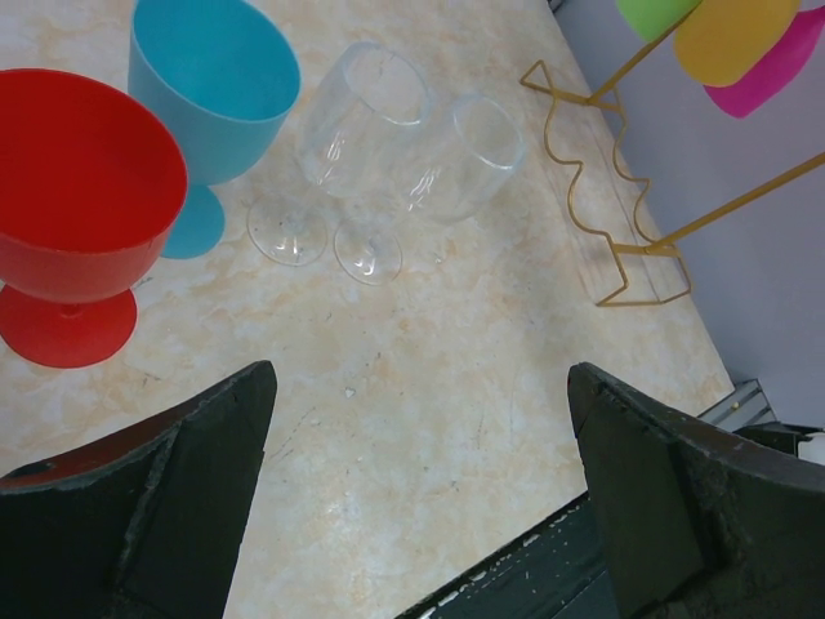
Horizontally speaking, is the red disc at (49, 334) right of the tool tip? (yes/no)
no
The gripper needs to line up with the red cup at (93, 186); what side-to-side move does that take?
left by 16.0 cm
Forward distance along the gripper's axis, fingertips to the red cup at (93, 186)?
~11.9 cm
